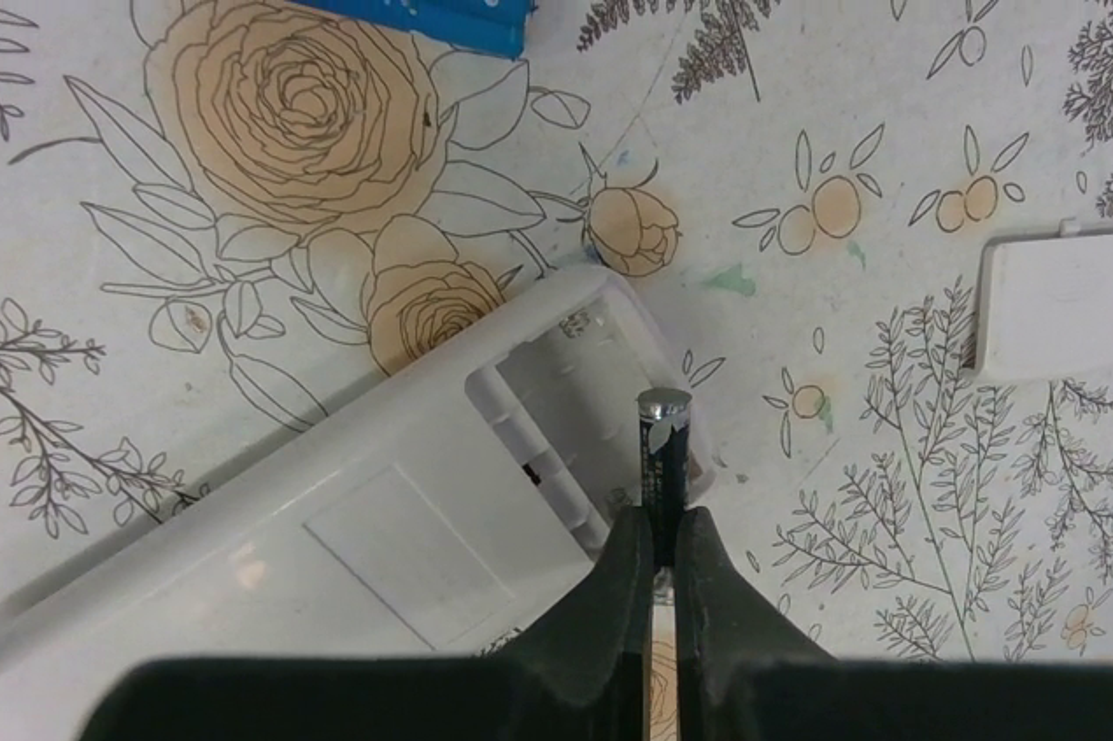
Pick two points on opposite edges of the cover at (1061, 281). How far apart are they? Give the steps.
Actual span: about 3.7 cm
Endpoints: (1061, 223), (1061, 377)
Span in the image = 377 - 223 = 154 px
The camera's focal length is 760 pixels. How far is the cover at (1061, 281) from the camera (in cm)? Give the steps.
Distance = focal length * actual span / span in the image = 760 * 3.7 / 154 = 18.3 cm
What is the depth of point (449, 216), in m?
0.131
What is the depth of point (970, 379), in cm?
18.7
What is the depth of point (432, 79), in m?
0.122
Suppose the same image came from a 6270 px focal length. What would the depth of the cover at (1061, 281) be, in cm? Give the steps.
Distance = focal length * actual span / span in the image = 6270 * 3.7 / 154 = 150.6 cm
